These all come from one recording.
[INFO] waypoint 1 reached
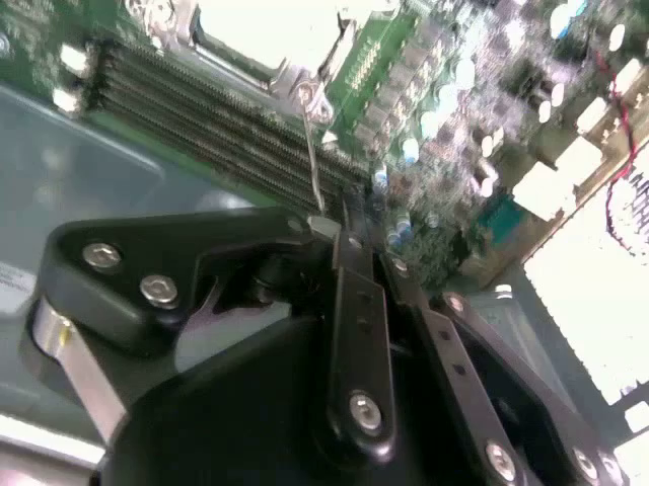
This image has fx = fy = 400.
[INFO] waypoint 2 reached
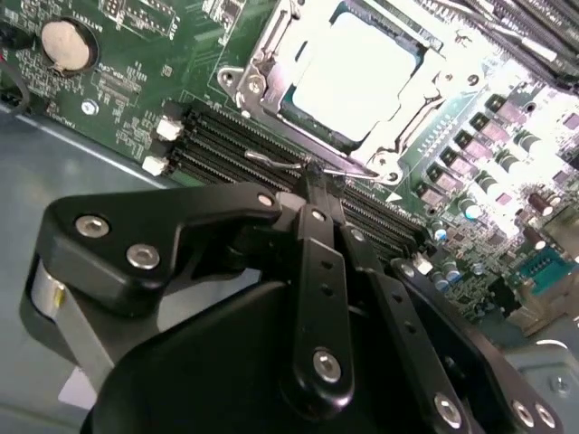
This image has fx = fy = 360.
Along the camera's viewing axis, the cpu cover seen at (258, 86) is 6.3 inches out.
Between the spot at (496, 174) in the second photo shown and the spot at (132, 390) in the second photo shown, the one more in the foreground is the spot at (132, 390) in the second photo shown.
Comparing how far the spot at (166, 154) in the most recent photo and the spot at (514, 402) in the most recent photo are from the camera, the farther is the spot at (166, 154) in the most recent photo.
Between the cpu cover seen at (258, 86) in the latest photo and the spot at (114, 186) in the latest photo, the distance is 3.4 inches.
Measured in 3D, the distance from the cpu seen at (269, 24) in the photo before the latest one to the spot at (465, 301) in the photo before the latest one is 5.4 inches.
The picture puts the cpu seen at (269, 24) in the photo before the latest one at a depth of 6.7 inches.
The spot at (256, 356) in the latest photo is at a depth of 2.6 inches.
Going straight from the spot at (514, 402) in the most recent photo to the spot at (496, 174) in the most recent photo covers 5.2 inches.
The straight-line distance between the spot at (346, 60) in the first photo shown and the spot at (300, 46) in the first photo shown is 0.8 inches.
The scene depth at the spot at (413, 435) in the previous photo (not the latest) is 2.8 inches.
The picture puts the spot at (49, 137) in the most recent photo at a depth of 6.8 inches.
